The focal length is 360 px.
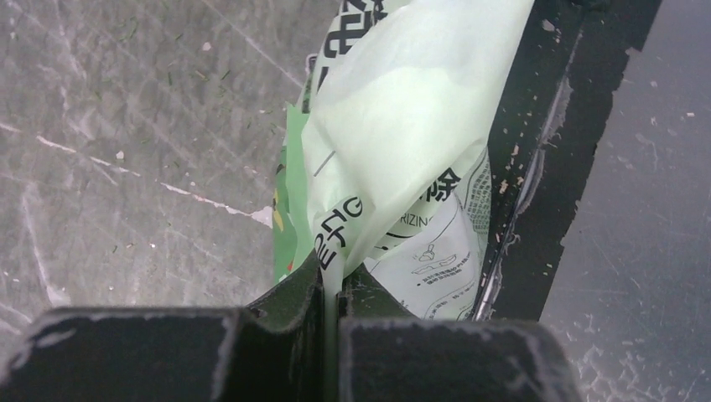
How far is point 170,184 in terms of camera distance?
29.1 cm

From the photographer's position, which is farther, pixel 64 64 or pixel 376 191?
pixel 64 64

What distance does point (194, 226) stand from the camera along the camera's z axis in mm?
293

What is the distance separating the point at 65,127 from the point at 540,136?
1.285 feet

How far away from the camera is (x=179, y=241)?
292mm

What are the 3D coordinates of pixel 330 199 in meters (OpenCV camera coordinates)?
(-0.007, -0.001, 0.106)

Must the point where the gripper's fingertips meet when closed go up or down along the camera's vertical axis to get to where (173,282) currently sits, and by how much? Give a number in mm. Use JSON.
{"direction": "down", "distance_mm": 47}

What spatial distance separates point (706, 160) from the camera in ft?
1.08

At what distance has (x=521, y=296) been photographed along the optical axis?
313 mm

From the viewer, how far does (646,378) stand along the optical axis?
0.33 meters

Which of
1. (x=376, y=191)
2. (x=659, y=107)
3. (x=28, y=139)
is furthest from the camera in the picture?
(x=659, y=107)

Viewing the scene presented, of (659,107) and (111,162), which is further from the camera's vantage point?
(659,107)

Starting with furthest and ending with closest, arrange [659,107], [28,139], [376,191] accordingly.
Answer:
[659,107] > [28,139] > [376,191]

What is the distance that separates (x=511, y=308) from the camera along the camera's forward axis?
313mm

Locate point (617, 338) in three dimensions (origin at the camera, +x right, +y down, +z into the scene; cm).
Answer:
(23.8, 12.3, 32.4)

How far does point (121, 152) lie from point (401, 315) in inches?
11.61

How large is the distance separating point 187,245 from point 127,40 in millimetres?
171

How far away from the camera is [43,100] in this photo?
0.28 meters

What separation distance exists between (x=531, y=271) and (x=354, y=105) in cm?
27.7

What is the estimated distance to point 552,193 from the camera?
0.32 m

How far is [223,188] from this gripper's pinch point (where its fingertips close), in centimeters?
17.9

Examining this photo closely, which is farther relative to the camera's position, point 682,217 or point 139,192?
point 682,217

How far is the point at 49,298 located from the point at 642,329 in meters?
0.51

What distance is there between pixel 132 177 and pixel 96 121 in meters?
0.05

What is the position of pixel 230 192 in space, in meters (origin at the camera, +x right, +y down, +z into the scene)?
(-0.101, -0.009, 0.295)

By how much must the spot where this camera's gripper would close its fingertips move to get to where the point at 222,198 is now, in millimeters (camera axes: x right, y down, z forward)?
(-101, -21, 145)

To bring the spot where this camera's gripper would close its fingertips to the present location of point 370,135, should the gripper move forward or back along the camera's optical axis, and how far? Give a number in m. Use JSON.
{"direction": "back", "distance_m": 0.049}
